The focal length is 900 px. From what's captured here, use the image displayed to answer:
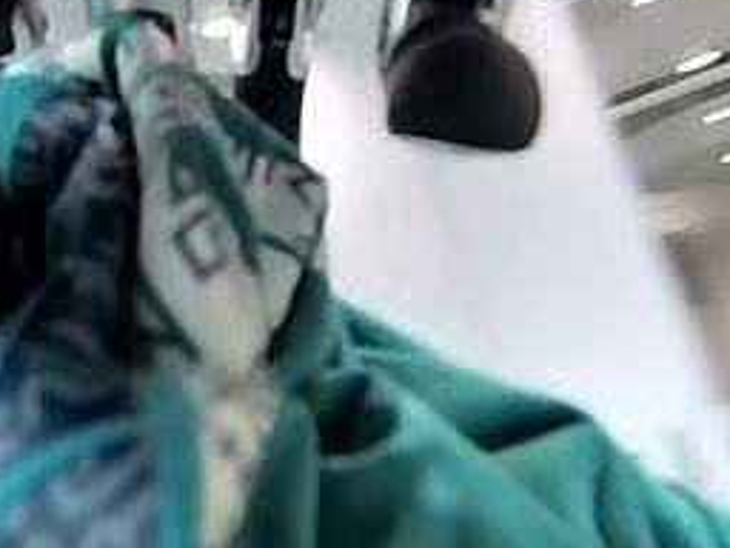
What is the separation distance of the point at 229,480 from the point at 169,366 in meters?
0.011

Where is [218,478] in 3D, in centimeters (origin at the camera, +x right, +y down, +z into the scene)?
(-1.2, 1.7, 7.5)

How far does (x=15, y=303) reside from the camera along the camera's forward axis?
3.33 inches

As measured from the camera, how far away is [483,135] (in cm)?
14.0

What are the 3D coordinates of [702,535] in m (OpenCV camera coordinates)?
(0.037, 0.029, 0.115)

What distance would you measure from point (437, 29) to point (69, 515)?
9.5 centimetres

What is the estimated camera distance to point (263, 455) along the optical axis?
0.262 feet

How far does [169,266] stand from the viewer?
0.283 ft

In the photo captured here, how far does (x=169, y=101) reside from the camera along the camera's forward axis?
9.5 centimetres

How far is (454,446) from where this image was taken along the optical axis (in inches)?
3.94

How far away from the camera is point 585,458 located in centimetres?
11.9

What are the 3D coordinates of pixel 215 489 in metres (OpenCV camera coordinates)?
(-0.012, 0.018, 0.075)

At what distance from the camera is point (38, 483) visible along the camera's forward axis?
2.81 inches

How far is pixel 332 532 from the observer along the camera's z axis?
8.8cm

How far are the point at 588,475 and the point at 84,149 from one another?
0.071m

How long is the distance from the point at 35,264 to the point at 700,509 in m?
0.087
